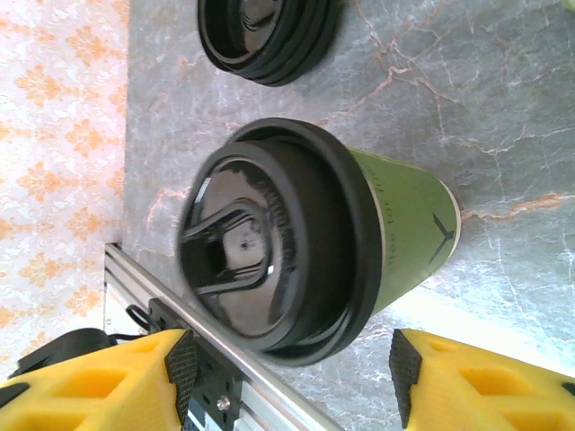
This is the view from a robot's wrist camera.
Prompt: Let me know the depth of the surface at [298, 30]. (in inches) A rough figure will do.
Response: about 8 inches

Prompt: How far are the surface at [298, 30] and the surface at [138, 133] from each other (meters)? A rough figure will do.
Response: about 0.36 meters

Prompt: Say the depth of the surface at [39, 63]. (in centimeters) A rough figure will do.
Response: about 51 centimeters

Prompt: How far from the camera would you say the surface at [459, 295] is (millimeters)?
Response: about 185 millimeters

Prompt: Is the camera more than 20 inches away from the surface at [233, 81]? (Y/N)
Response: N

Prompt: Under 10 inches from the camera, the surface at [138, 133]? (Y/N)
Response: N

